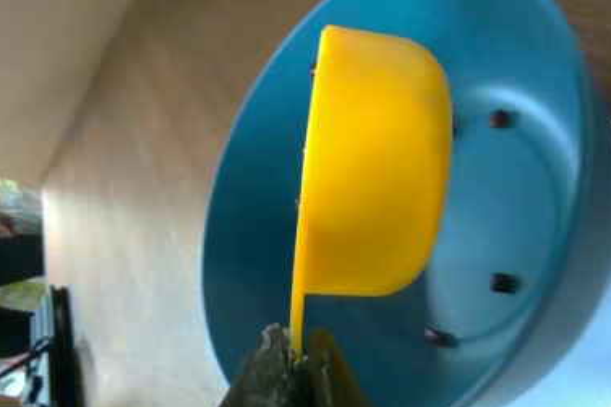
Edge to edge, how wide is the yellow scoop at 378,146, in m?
0.029 m
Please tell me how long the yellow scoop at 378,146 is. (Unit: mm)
56 mm
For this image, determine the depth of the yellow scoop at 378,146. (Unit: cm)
10.4 cm
